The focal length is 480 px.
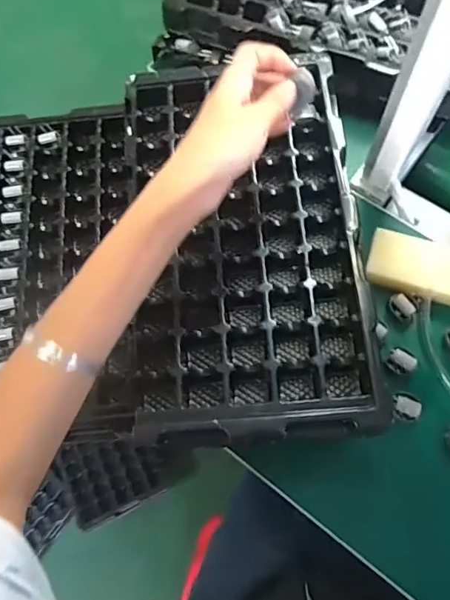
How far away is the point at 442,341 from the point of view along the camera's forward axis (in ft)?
1.53

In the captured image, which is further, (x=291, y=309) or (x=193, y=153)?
(x=291, y=309)

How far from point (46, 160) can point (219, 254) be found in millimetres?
258

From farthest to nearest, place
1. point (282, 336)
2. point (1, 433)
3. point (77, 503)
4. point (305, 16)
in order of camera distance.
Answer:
1. point (77, 503)
2. point (305, 16)
3. point (282, 336)
4. point (1, 433)

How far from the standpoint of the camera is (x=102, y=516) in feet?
3.52

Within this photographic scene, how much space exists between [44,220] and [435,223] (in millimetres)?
429

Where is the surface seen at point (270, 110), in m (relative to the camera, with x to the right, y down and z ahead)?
(0.031, -0.128, 0.323)

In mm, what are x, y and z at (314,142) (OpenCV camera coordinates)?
(84, -148, 451)

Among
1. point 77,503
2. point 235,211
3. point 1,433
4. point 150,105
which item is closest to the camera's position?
point 1,433

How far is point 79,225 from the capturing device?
1.668ft

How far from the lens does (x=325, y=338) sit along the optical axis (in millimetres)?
405

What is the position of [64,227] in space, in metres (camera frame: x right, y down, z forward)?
(-0.169, -0.076, 0.506)

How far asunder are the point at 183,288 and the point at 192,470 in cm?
84.6

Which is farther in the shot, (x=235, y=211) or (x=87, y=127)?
(x=87, y=127)

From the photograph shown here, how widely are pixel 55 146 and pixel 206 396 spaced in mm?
340

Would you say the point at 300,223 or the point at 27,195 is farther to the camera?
the point at 27,195

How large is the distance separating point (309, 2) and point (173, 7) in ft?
0.51

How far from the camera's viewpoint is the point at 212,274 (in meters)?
0.42

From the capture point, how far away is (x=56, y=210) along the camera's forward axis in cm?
51.4

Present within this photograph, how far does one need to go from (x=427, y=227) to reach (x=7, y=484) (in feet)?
1.55

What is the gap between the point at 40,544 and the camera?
1.16 meters

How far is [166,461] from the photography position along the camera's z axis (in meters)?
1.14

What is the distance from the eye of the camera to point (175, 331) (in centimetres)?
39.7
